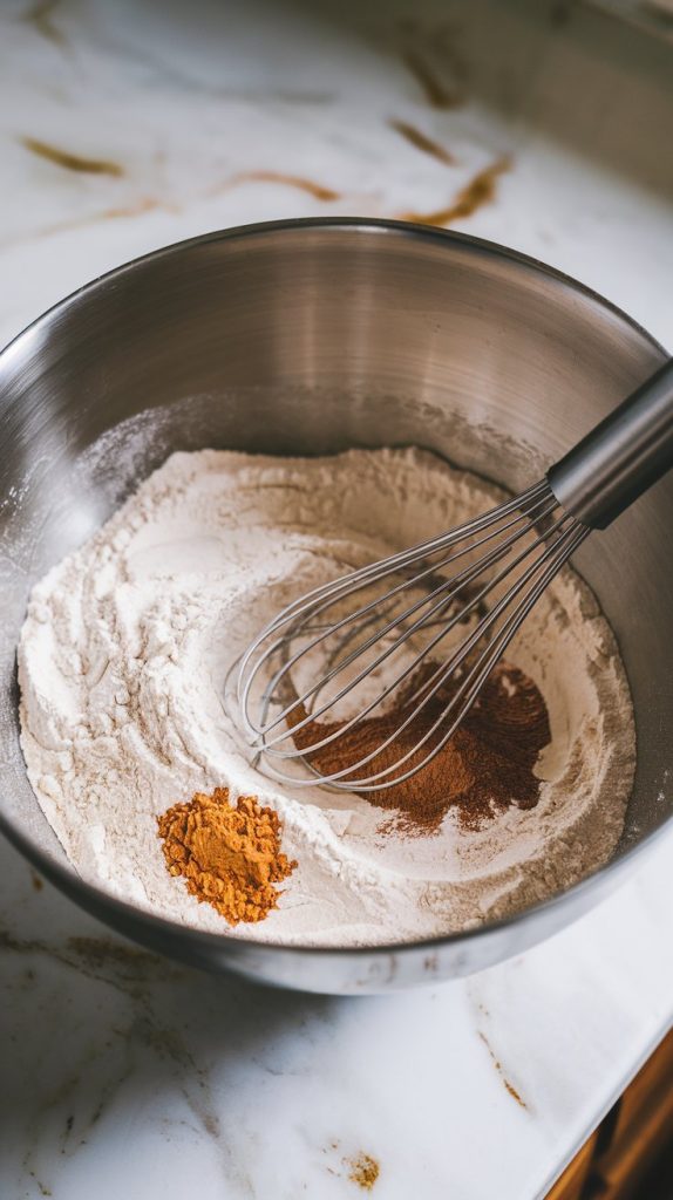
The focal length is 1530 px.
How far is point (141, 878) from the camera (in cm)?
46.7
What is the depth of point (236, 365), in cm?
55.1
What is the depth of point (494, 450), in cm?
55.1
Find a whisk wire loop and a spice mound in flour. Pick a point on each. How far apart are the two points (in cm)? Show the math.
Whisk wire loop: at (401, 638), depth ≈ 48.0 cm
Spice mound in flour: at (459, 763), depth ≈ 49.6 cm
Difference across the image ≈ 4.6 cm
Depth difference = 49.6 - 48.0 = 1.6 cm
Distance = √(difference across the image² + depth difference²) = √(4.6² + 1.6²) = 4.9 cm
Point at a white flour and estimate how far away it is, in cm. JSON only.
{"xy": [183, 738], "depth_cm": 48.8}
